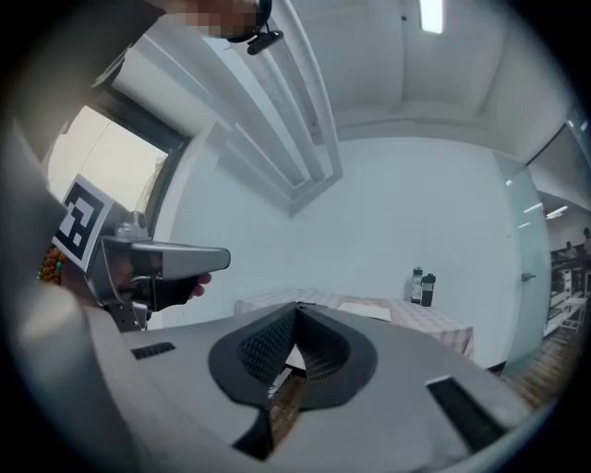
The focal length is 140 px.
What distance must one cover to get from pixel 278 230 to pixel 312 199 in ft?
1.29

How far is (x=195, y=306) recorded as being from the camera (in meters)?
0.47

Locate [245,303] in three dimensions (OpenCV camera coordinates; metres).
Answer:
(-0.263, 0.357, 0.634)

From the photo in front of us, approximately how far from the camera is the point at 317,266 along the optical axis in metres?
1.03

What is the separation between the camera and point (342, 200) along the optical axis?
1.06 metres

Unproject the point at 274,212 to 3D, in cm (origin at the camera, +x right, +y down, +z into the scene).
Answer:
(-17.5, -16.6, 107.4)

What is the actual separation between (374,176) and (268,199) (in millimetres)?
862

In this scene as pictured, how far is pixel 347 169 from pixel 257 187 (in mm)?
768

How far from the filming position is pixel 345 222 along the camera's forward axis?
1.01m

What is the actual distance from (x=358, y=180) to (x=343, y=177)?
0.412ft

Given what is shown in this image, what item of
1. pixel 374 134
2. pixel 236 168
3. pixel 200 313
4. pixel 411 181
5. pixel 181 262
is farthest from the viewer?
pixel 374 134

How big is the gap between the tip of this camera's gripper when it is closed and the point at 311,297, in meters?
0.86

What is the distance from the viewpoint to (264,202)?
3.173 feet

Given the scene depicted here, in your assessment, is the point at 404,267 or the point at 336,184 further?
the point at 336,184

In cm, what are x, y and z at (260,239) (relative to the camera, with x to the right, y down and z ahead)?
(-24.2, 4.5, 91.0)

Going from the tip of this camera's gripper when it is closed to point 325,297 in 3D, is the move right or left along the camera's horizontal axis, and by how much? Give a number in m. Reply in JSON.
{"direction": "right", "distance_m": 0.203}

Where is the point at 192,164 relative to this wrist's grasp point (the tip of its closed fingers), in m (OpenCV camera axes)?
(-0.445, -0.348, 0.373)

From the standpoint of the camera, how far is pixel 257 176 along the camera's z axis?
35.75 inches

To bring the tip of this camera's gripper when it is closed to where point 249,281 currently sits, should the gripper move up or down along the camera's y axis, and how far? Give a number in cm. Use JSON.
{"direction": "down", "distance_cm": 23.7}

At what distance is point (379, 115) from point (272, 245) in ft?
5.66

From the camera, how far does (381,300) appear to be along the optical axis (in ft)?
2.62

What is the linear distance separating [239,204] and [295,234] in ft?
1.76

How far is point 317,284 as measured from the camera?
1004 millimetres

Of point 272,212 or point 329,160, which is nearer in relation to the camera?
point 272,212

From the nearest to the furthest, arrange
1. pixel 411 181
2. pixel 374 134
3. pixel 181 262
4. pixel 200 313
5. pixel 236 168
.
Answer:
pixel 181 262, pixel 200 313, pixel 236 168, pixel 411 181, pixel 374 134

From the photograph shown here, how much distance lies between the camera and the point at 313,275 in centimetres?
102.9

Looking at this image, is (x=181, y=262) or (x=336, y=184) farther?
(x=336, y=184)
